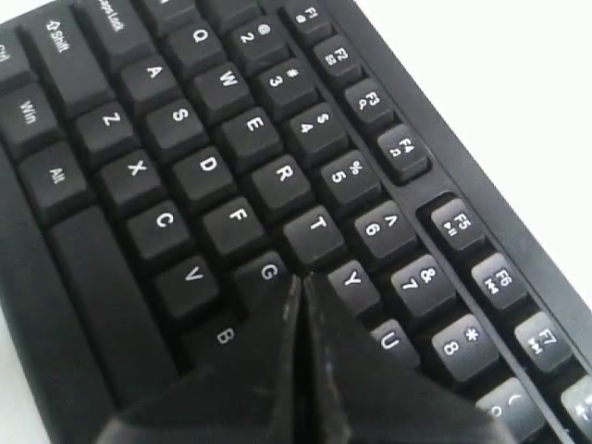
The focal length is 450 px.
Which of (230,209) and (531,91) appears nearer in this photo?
(230,209)

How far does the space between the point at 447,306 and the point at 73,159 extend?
4.55 inches

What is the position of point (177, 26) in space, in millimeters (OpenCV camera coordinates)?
(-39, -59, 153)

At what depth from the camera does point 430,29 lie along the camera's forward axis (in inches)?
6.78

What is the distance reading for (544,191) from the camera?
152mm

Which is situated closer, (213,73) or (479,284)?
(479,284)

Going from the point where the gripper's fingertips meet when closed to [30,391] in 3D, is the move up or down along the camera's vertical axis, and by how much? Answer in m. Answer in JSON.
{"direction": "down", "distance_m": 0.020}

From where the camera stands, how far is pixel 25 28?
153mm

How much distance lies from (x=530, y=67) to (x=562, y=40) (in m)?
0.018

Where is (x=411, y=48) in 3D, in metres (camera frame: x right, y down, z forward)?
(0.043, -0.058, 0.170)

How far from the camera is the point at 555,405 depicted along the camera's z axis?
118 mm

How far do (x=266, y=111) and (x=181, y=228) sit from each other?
0.149 feet

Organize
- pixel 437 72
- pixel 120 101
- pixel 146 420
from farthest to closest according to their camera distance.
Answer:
pixel 437 72, pixel 120 101, pixel 146 420

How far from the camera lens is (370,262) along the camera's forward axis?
0.129 meters

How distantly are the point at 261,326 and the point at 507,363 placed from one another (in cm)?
7.4

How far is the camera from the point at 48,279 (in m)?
0.128

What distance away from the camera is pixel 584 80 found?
165mm

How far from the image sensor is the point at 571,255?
0.479 ft

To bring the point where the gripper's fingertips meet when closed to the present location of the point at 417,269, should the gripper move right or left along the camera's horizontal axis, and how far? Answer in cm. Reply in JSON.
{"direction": "right", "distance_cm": 3.2}

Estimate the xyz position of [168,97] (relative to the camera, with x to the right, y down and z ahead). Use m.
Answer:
(-0.040, -0.034, 0.145)

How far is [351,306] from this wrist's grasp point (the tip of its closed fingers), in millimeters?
15

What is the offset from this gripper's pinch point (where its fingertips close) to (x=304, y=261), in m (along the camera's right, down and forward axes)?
(0.001, -0.018, 0.007)

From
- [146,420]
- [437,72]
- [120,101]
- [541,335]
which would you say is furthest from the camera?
[437,72]

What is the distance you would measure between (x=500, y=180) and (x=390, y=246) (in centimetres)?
5.2

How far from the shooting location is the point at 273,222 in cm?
13.3

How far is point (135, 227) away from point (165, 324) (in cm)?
2.9

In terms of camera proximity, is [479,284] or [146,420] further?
[479,284]
